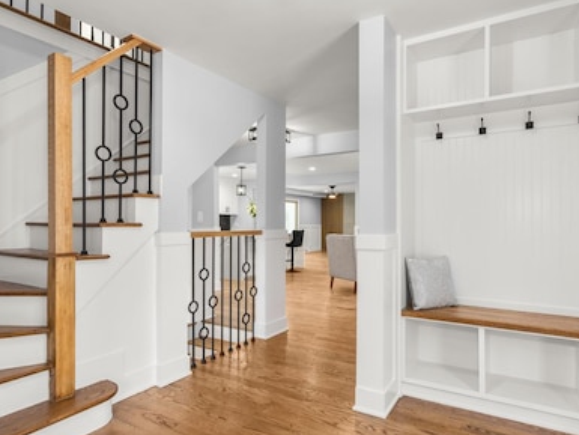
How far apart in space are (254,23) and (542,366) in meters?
2.81

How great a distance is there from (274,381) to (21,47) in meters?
3.06

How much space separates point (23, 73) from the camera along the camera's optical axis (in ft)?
9.50

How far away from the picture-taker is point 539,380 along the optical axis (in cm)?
232

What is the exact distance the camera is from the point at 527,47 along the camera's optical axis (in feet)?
7.82

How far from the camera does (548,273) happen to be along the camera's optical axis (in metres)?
2.30

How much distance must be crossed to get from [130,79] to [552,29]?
336cm

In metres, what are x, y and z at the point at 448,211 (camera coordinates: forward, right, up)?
(2.64, 1.14, 0.04)

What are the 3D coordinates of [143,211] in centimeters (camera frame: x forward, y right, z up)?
(259, -98, 4)

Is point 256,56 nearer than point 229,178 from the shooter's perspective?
Yes

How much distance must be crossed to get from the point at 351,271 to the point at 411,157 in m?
3.61

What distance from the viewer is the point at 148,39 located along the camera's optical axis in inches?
103

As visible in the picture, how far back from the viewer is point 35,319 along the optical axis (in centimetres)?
210

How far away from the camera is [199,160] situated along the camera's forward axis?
2.99 meters

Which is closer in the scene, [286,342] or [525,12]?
[525,12]

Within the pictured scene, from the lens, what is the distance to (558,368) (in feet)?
7.45

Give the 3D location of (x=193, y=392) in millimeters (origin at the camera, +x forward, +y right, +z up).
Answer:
(2484, -632, -1160)

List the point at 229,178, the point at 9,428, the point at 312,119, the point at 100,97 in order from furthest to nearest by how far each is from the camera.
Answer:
the point at 229,178, the point at 312,119, the point at 100,97, the point at 9,428

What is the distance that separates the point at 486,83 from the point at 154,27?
2060 mm

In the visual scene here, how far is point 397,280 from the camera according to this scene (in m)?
2.44

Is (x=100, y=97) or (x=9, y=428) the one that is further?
(x=100, y=97)

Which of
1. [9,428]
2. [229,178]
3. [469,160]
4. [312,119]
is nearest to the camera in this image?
[9,428]

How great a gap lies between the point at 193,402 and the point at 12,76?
2637 mm
